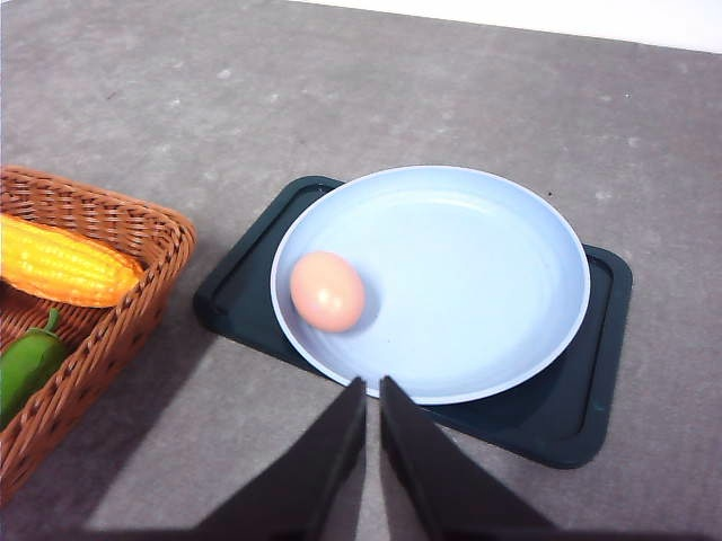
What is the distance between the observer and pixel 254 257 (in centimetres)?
37.3

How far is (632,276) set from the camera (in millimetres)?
343

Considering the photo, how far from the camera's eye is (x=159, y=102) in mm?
530

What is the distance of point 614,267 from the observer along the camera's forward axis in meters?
0.347

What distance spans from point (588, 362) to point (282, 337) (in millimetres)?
186

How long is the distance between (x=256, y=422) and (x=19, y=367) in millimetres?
128

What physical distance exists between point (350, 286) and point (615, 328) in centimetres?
16.6

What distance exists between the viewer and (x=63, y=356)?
0.291 meters

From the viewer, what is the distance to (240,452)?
11.09 inches

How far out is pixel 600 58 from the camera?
21.71 inches

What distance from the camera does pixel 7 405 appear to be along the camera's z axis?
26.0 cm

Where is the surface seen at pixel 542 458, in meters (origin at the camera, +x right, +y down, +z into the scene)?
(0.089, 0.098, 0.267)

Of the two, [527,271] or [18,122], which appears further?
[18,122]

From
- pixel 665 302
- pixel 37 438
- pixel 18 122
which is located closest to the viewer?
pixel 37 438

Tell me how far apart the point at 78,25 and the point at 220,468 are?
2.124 ft

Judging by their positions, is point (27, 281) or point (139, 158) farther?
point (139, 158)

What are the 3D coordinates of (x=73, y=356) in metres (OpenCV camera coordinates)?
(-0.148, 0.044, 0.255)

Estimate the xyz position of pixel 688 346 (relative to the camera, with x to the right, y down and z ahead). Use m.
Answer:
(0.195, 0.047, 0.314)

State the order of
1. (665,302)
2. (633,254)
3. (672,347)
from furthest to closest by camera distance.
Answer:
(633,254)
(665,302)
(672,347)

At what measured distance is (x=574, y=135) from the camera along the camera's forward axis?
0.461 metres

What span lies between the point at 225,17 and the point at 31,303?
1.549 ft

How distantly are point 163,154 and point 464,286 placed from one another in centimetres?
30.6
